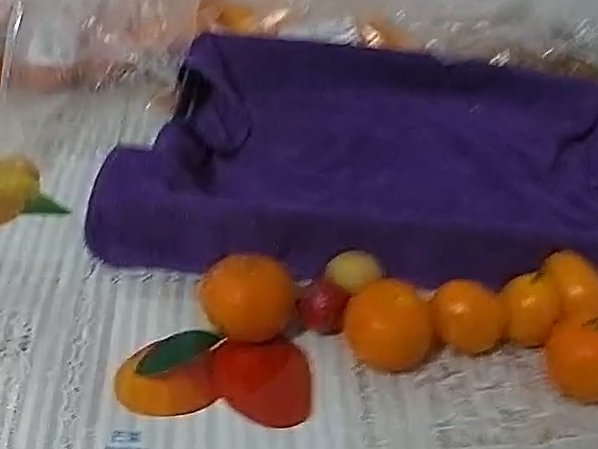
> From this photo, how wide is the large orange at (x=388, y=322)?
About 3.7 cm.
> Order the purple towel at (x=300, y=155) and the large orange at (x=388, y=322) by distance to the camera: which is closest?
The large orange.
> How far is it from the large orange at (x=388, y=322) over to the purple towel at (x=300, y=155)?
About 15.6 cm.
